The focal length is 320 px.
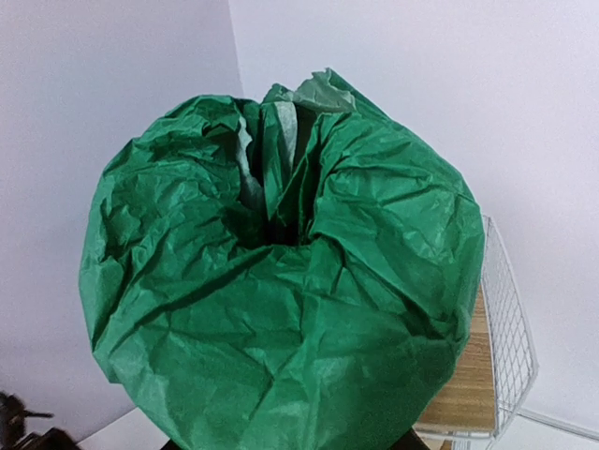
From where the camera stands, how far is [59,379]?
518 mm

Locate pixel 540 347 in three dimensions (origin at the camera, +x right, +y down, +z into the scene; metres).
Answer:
(0.448, 0.220, 0.434)

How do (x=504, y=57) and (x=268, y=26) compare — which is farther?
(x=268, y=26)

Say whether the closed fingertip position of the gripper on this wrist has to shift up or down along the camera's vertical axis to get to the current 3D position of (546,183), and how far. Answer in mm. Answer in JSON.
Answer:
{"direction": "up", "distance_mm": 112}

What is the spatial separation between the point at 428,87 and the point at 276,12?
1.163ft

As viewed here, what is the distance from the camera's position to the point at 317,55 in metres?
0.544

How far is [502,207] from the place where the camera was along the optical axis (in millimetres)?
423

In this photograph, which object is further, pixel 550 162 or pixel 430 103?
pixel 430 103

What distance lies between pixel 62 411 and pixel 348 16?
1.002 m

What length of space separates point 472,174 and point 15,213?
77.7 centimetres

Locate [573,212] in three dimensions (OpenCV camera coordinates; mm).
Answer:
(402, -19, 340)

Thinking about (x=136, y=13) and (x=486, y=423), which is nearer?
(x=486, y=423)

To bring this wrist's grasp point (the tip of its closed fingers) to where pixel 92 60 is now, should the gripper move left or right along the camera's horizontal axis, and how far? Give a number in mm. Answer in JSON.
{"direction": "left", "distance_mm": 384}

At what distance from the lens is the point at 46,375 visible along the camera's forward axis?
0.495m

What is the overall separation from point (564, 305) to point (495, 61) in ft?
1.296

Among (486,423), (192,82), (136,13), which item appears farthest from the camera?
(192,82)

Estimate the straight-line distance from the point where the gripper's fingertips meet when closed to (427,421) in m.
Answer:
0.144

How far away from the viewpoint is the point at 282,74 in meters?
0.622

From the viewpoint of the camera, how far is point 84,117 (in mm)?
498

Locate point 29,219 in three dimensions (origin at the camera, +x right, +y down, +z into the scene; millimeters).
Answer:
(-480, -10, 451)

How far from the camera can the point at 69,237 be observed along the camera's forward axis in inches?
20.41

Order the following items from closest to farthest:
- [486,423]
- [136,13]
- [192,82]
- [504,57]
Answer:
[486,423]
[504,57]
[136,13]
[192,82]

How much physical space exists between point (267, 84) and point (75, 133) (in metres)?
0.415

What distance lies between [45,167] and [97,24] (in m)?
0.294

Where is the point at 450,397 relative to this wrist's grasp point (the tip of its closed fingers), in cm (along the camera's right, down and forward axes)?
(11.2, 6.9, 9.4)

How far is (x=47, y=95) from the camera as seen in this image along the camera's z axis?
43.3 cm

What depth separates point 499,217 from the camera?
432mm
